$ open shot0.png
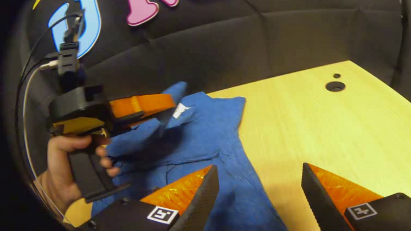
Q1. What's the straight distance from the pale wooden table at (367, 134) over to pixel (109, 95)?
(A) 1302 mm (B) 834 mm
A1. (B)

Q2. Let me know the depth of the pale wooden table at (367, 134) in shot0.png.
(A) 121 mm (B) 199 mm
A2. (B)

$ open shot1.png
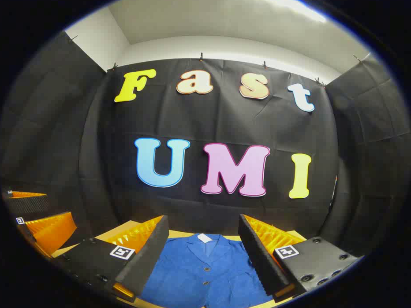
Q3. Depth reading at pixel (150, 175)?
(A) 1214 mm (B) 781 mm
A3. (B)

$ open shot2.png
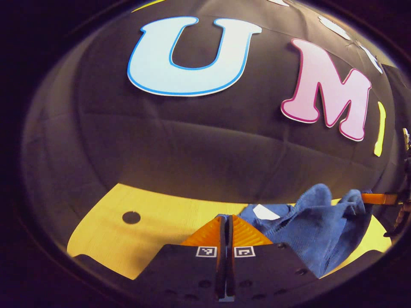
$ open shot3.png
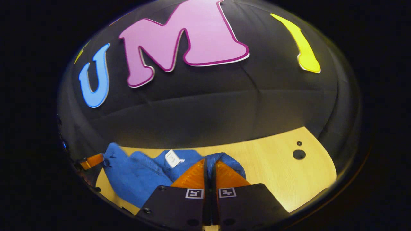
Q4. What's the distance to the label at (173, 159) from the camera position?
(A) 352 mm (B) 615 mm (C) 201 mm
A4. (A)

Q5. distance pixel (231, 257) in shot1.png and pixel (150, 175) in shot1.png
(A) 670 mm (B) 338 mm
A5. (A)

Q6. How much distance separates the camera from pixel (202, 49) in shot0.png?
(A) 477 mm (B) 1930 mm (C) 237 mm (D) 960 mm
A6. (A)

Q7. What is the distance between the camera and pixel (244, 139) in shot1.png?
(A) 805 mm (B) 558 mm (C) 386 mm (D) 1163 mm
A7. (A)

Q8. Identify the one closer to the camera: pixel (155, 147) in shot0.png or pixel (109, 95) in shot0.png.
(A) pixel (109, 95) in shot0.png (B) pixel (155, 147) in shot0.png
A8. (B)

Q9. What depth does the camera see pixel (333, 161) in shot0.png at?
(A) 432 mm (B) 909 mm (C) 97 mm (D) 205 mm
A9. (D)

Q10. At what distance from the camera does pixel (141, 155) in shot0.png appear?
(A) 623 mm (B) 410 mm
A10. (B)

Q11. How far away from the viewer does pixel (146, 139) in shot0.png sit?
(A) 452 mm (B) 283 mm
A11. (A)

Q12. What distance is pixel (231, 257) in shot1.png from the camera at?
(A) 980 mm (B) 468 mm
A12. (B)

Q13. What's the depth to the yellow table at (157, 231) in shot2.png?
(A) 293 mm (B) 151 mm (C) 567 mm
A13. (A)

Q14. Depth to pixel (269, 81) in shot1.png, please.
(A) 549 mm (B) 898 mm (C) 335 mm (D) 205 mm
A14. (B)

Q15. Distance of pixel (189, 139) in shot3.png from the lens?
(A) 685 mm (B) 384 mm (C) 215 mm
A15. (B)

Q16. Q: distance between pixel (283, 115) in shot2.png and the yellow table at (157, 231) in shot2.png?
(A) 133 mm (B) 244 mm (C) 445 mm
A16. (C)

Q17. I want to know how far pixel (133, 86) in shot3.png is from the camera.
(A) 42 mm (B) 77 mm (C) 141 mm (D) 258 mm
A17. (D)

